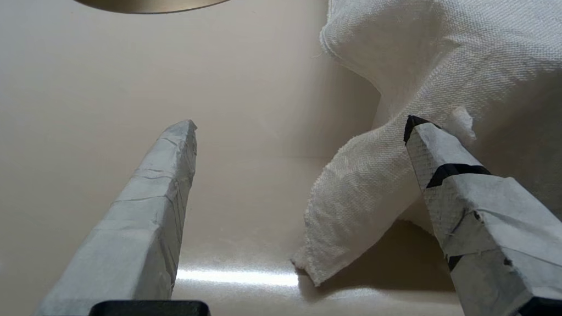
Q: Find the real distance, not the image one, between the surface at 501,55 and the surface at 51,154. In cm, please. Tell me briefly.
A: Estimated: 25.1 centimetres.
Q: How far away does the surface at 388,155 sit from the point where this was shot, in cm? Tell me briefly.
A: Close to 13.3 centimetres.
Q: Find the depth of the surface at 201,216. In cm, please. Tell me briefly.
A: 20.7 centimetres.
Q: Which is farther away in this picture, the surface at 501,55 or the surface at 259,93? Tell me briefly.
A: The surface at 259,93 is the farther one.
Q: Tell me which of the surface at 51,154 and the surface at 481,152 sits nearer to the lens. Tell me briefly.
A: The surface at 481,152, by the look of it.
